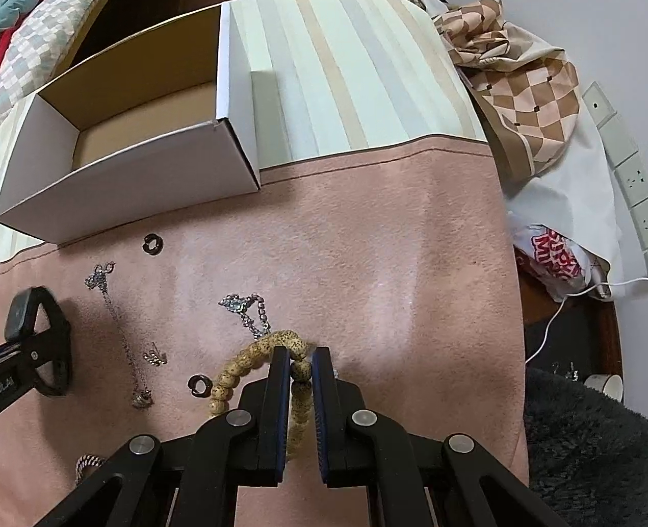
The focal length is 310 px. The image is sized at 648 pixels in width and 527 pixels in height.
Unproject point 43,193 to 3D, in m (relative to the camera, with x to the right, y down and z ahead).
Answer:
(-0.155, -0.042, 0.119)

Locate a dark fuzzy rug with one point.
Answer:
[597,479]

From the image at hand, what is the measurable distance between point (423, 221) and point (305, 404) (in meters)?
0.118

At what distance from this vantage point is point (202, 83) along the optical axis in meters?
0.209

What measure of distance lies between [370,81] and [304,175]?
0.096m

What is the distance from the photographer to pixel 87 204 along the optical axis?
148 mm

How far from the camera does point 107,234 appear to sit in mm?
182

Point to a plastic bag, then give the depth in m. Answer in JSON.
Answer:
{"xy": [557, 256], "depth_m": 0.432}

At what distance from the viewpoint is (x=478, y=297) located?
0.164 metres

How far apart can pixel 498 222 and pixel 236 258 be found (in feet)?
0.532

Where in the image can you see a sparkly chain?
(249, 314)

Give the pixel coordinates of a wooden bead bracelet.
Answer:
(246, 363)

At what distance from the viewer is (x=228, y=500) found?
4.7cm

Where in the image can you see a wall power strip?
[628,168]

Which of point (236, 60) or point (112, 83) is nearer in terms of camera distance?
point (236, 60)

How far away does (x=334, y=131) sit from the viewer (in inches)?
7.58

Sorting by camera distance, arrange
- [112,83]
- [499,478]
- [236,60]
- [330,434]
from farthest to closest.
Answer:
1. [112,83]
2. [236,60]
3. [330,434]
4. [499,478]

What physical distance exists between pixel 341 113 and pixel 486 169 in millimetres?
105

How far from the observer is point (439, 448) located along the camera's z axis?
0.067 meters

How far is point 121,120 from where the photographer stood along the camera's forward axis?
0.678 ft

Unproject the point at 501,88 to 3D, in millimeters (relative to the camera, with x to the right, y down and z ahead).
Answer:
(373, -362, 501)

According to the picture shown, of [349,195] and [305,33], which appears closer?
[349,195]
